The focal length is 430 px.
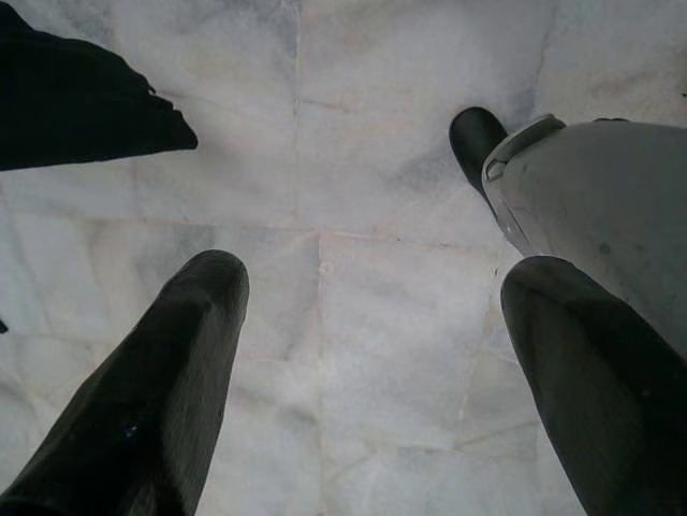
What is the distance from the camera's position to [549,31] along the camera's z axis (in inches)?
19.80

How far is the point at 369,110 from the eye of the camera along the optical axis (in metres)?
0.57

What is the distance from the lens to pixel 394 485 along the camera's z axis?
768 millimetres

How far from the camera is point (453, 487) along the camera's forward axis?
0.75 meters

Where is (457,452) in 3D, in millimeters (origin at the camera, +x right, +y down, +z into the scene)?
(188, 321, 719)

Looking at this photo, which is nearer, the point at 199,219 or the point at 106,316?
the point at 199,219

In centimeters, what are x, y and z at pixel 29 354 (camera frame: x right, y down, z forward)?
(-62.4, 18.7, 84.5)

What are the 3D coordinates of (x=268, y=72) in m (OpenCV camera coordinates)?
(-0.101, -0.247, 0.572)

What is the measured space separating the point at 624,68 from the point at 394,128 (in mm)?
275

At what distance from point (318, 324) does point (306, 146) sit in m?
0.27

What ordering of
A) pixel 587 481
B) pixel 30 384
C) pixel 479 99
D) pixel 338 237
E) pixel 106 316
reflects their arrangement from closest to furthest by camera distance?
pixel 587 481
pixel 479 99
pixel 338 237
pixel 106 316
pixel 30 384

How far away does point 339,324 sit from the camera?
26.76 inches

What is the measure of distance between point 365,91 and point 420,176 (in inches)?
5.19

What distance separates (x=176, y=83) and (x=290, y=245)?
27.6 centimetres

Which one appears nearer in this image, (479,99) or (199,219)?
(479,99)

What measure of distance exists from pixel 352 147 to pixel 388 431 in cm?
46.9

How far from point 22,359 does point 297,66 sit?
795 millimetres

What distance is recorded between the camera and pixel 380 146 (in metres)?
0.58

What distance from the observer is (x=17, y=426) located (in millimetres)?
926

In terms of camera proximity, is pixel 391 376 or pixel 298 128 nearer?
pixel 298 128

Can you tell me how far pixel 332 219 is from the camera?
62.6cm

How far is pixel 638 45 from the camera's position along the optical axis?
49.5 cm

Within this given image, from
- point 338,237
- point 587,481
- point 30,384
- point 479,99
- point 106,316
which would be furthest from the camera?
point 30,384
